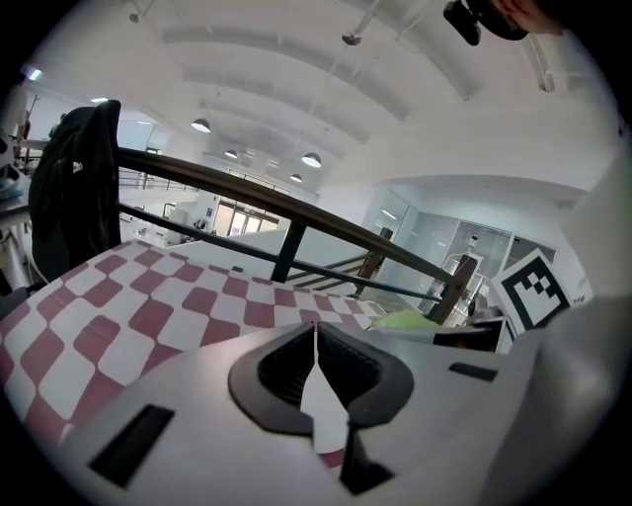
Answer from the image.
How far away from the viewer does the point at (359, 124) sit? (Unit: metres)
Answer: 2.881 metres
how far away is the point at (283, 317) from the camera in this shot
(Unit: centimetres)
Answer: 34.8 centimetres
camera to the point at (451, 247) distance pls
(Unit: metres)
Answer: 2.695 metres
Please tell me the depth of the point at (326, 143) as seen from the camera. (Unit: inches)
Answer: 160.4 inches
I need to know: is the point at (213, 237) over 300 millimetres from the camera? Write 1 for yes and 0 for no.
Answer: 1
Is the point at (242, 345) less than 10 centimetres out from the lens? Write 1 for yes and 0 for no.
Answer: 1
